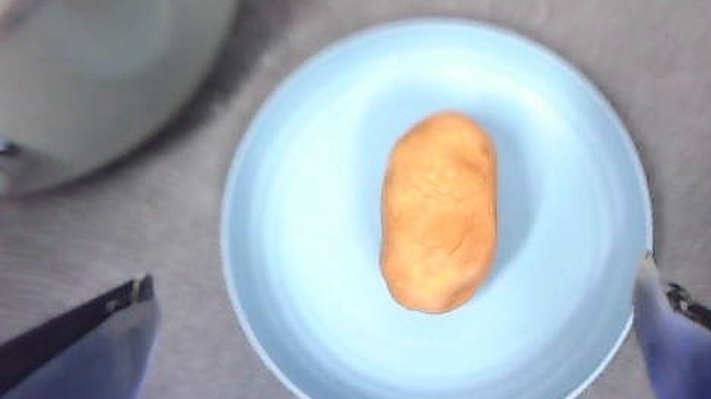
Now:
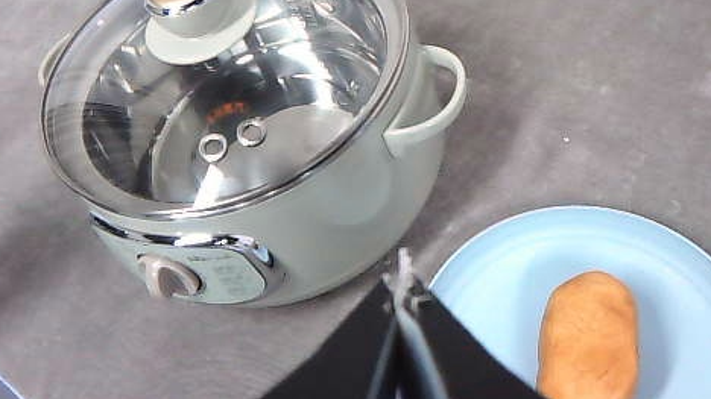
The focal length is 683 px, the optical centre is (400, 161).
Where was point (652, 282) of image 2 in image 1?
[514, 112]
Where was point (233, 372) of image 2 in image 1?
[3, 274]
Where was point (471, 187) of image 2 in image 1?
[289, 0]
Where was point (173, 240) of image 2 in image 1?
out of view
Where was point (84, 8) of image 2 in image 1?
out of view
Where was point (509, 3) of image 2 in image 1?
out of view
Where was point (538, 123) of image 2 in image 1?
out of view
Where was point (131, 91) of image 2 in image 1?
out of view
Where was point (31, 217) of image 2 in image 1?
out of view
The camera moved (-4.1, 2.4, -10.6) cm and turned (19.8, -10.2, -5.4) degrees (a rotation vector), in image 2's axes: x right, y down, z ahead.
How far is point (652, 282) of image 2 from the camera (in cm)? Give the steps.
Match in image 1: (514, 112)
Lens distortion: small
With the camera's turn undone = (514, 112) rotated by (-19.8, 10.2, 5.4) degrees = (645, 375)
Parallax in y = 375 - 282 = 93 px
Pixels from centre = 375 - 161 = 214 px
Depth = (focal length * move down - pixels from centre * move ahead) / parallax = (683 * 2.4 - 214 * (-10.6)) / 93 = (1639.2 - (-2268.4)) / 93 = 3907.6 / 93 = 42.0 cm
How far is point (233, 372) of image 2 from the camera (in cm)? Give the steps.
Match in image 1: (3, 274)
Lens distortion: small
With the camera's turn undone = (3, 274) rotated by (-19.8, 10.2, 5.4) degrees = (99, 484)
Parallax in x = 99 - 233 = -134 px
Pixels from centre = 99 - 400 = -301 px
Depth = (focal length * move right - pixels from centre * move ahead) / parallax = (683 * (-4.1) - (-301) * (-10.6)) / (-134) = (-2800.3 - 3190.6) / (-134) = -5990.9 / (-134) = 44.7 cm
